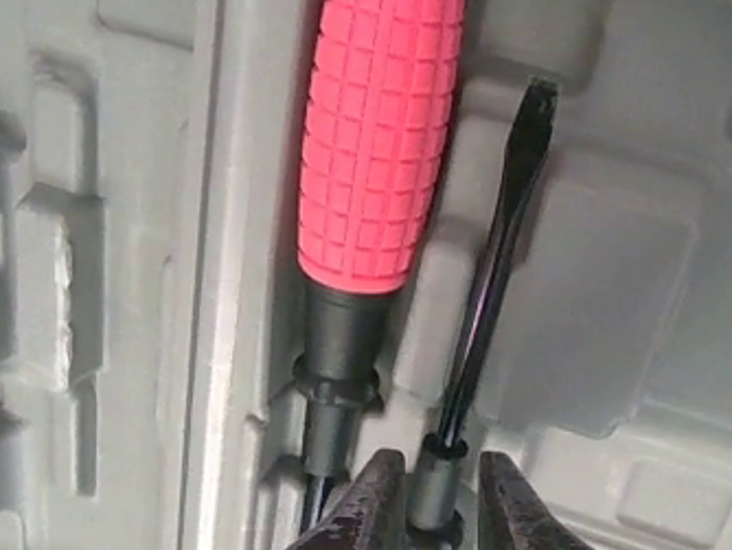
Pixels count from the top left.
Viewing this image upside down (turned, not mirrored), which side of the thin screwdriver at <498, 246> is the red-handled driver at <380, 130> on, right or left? right
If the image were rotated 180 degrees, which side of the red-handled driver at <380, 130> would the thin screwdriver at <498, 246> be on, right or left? left
